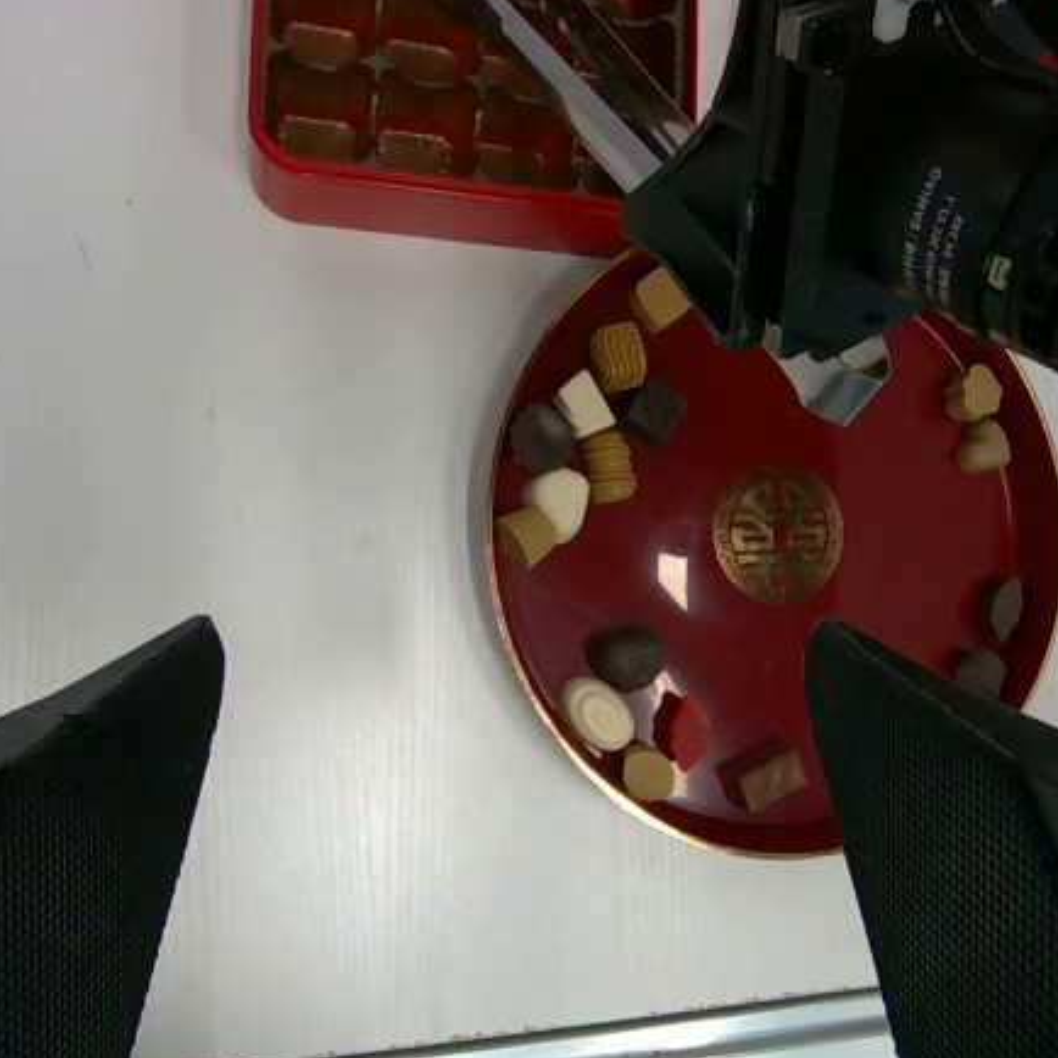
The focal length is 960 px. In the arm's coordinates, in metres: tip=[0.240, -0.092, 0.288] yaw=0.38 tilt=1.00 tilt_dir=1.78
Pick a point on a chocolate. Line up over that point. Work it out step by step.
Chocolate: pixel (539, 432)
Where the gripper would land: (355, 631)
Offset right in the picture ≈ 0.074 m
Offset up in the picture ≈ 0.085 m
Picture right, in the arm's axes = (cos(yaw), sin(yaw)) = (cos(0.38), sin(0.38)) = (0.929, 0.371)
Picture up, in the arm's axes = (-sin(yaw), cos(yaw)) = (-0.371, 0.929)
Move = offset right × picture right + offset up × picture up = 0.074 × (0.929, 0.371) + 0.085 × (-0.371, 0.929) = (0.037, 0.106) m
Target = tip + move = (0.240, -0.092) + (0.037, 0.106) = (0.277, 0.014) m
Length of the move = √(0.037² + 0.106²) = 0.112 m
Lined up already (within 0.02 m)? 0.112 ≥ 0.02, so no
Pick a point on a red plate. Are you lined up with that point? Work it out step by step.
Red plate: pixel (930, 530)
Where the gripper would land: (355, 631)
Offset right in the picture ≈ 0.288 m
Offset up in the picture ≈ 0.050 m
Picture right, in the arm's axes = (cos(yaw), sin(yaw)) = (cos(0.38), sin(0.38)) = (0.929, 0.371)
Picture up, in the arm's axes = (-sin(yaw), cos(yaw)) = (-0.371, 0.929)
Move = offset right × picture right + offset up × picture up = 0.288 × (0.929, 0.371) + 0.050 × (-0.371, 0.929) = (0.249, 0.153) m
Target = tip + move = (0.240, -0.092) + (0.249, 0.153) = (0.489, 0.061) m
Length of the move = √(0.249² + 0.153²) = 0.292 m
Lined up (within 0.02 m)? 0.292 ≥ 0.02, so no
